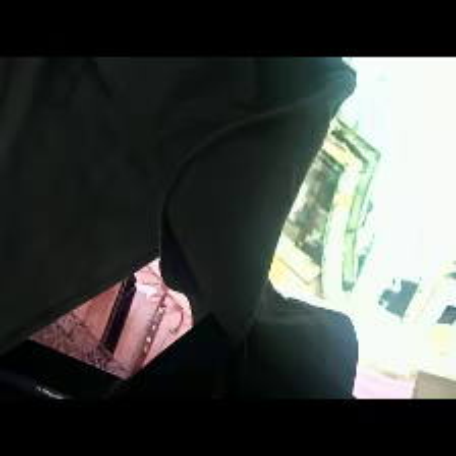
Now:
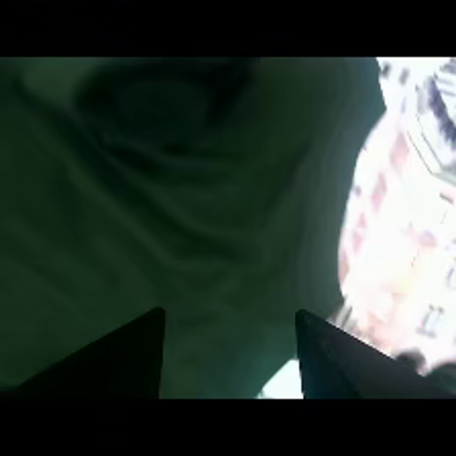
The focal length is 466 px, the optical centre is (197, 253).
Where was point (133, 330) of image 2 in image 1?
on the gripper
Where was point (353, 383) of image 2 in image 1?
on the gripper
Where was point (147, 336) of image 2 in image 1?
on the gripper
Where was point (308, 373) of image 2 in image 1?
on the gripper
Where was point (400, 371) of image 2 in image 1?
on the gripper
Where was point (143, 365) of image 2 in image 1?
on the gripper
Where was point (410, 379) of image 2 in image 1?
on the gripper
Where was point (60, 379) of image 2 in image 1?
on the gripper
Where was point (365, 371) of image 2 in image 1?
on the gripper
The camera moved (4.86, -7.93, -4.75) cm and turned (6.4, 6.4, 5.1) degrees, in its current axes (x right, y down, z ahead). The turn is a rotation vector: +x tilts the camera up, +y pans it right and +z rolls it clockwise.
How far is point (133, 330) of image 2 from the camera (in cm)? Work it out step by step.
In image 1: it moves with the camera, so can't triangulate
Estimated depth ≈ 14.1 cm
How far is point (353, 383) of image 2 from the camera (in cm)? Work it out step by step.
In image 1: it moves with the camera, so can't triangulate
Estimated depth ≈ 11.5 cm
